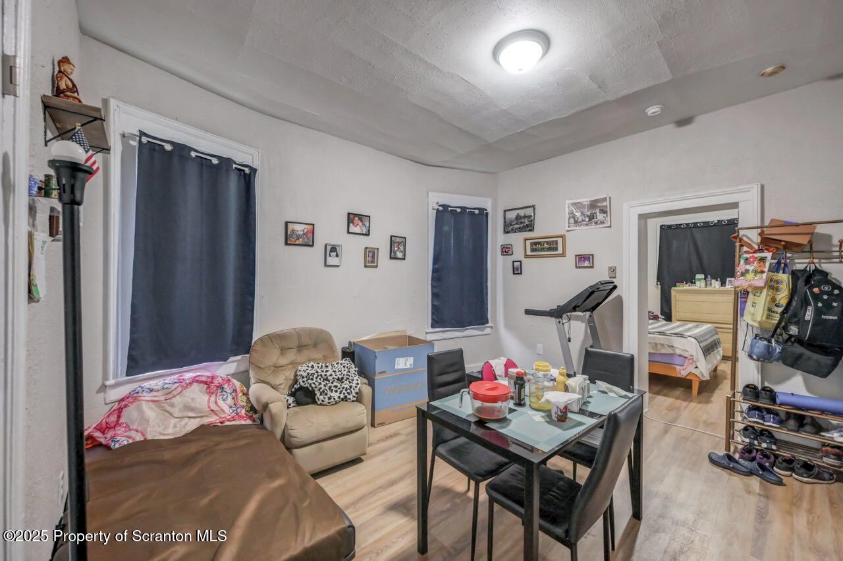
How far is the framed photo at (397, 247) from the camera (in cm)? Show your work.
Opposite edges: (397, 235), (397, 260)
Physical span parallel to the image plane ≈ 29.4 cm
Span in pixels = 260 - 235 = 25 px
Focal length ≈ 330 px
Distance = focal length · physical span / span in pixels = 330 · 29.4 / 25 = 388.1 cm
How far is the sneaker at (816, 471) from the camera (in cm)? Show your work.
Opposite edges: (793, 466), (835, 481)
Physical span parallel to the image plane ≈ 31.4 cm
Span in pixels = √((835 - 793)² + (481 - 466)²) = 45 px
Distance = focal length · physical span / span in pixels = 330 · 31.4 / 45 = 230.3 cm
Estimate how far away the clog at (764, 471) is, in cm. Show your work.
Opposite edges: (738, 459), (784, 483)
Physical span parallel to the image plane ≈ 37.4 cm
Span in pixels = √((784 - 738)² + (483 - 459)²) = 52 px
Distance = focal length · physical span / span in pixels = 330 · 37.4 / 52 = 237.3 cm
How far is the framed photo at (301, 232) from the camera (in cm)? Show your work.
Opposite edges: (284, 234), (314, 234)
Physical span parallel to the image plane ≈ 28.7 cm
Span in pixels = 314 - 284 = 30 px
Distance = focal length · physical span / span in pixels = 330 · 28.7 / 30 = 315.7 cm
